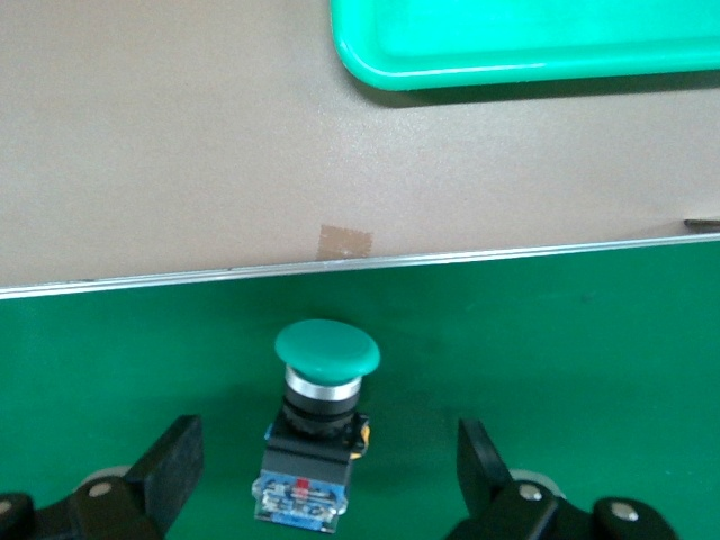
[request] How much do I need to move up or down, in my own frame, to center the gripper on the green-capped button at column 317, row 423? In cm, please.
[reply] For the arm to point straight at the green-capped button at column 317, row 423, its up/down shift in the gripper's own frame is 0.5 centimetres up.
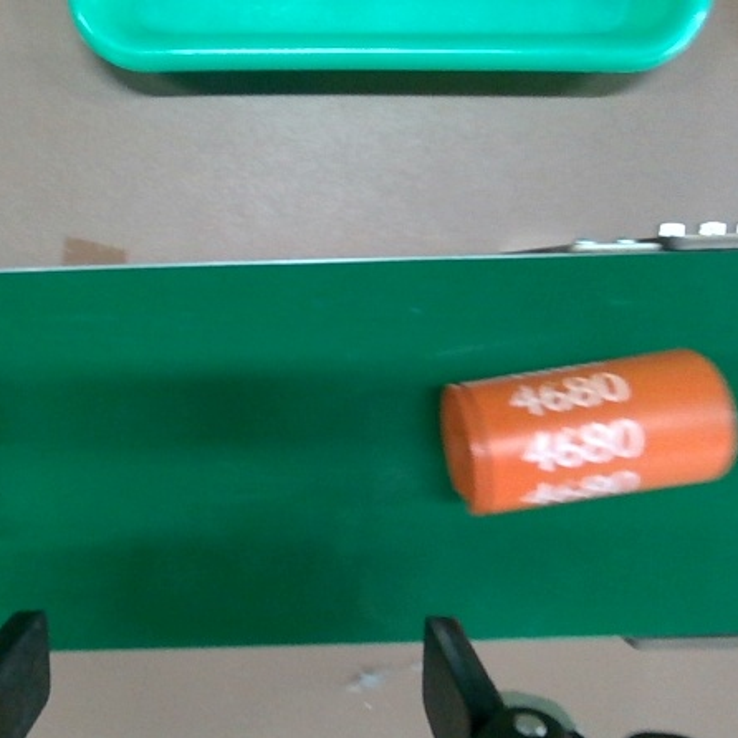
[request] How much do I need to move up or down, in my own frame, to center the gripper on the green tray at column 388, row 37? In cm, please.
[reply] For the arm to point straight at the green tray at column 388, row 37, its up/down shift in the gripper's own frame is 19.8 centimetres up.
